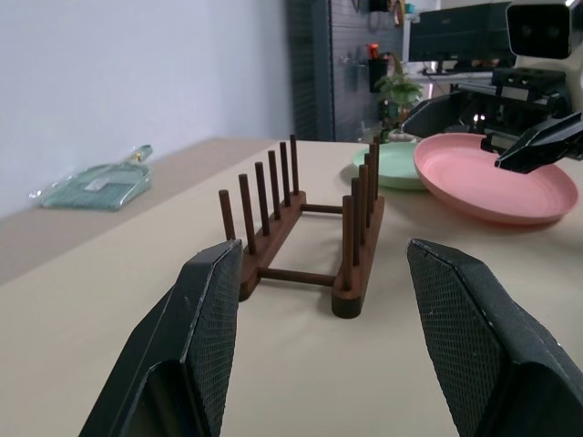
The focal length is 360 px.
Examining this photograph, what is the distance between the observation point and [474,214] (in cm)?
38.5

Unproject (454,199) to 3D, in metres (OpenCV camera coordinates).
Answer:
(0.175, -0.025, 0.390)

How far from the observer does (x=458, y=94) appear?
0.281 meters

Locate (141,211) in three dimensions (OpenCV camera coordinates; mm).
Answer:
(-215, -16, 509)

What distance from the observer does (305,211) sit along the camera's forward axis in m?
0.457

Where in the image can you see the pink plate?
(493, 177)

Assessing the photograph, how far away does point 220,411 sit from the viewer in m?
0.075

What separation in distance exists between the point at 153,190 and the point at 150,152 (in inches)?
5.23

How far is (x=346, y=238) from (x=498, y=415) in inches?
8.74

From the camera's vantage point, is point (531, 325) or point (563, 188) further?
point (563, 188)

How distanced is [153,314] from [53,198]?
0.595 m

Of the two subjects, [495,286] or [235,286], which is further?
[235,286]

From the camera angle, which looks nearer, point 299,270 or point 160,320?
point 160,320

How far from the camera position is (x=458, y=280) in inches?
2.92

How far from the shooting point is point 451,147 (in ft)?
1.720

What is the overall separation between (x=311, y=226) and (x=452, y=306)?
1.130 ft

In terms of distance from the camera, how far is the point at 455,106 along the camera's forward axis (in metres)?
0.284

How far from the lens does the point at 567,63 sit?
251mm
